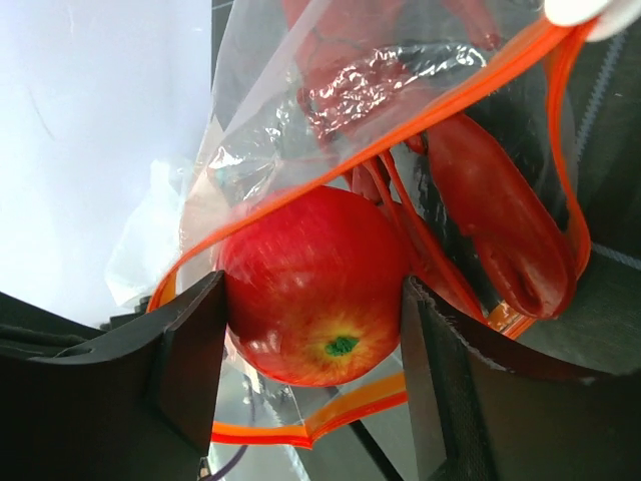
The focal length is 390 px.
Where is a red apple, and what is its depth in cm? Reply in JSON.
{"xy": [314, 271], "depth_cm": 12.2}
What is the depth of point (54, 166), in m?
0.562
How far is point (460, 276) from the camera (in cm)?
16.1
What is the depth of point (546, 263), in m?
0.129
